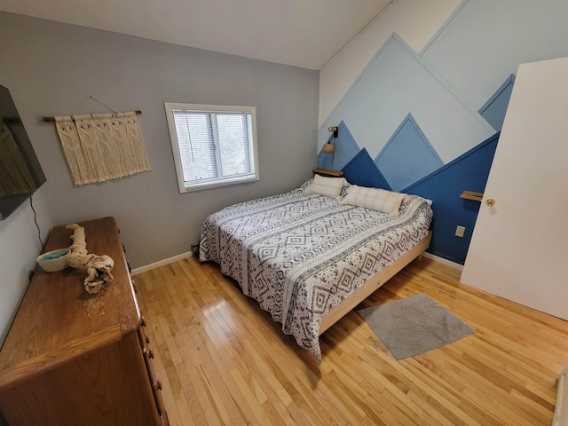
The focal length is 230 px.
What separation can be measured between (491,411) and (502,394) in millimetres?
158

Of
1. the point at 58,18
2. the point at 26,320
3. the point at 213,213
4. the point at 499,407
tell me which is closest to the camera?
the point at 26,320

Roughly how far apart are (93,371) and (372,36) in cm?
367

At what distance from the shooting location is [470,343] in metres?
1.62

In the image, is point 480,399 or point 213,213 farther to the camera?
point 213,213

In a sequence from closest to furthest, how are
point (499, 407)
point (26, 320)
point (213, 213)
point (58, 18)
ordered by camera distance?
point (26, 320) < point (499, 407) < point (58, 18) < point (213, 213)

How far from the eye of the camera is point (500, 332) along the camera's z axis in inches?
67.0

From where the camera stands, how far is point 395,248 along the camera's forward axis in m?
2.02

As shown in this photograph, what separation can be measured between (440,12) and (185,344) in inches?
145

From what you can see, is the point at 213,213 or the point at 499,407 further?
the point at 213,213

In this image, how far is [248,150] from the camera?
298 centimetres

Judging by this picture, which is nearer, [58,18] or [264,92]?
[58,18]

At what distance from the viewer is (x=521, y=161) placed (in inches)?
68.1

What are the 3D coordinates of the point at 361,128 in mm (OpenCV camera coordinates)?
(1036, -1131, 3008)

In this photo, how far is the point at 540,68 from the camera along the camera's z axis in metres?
1.55

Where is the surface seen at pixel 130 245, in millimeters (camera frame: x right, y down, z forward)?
(-1596, 338, 2352)

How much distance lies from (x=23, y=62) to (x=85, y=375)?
2210 millimetres

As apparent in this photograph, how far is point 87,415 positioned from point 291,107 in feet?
11.0

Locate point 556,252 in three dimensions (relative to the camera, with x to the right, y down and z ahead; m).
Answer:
(2.09, 0.30, 1.72)

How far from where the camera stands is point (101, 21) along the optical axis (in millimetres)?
1771

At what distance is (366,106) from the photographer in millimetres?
2889

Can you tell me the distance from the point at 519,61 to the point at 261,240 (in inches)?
103

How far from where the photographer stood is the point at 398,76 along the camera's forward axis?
2533 mm
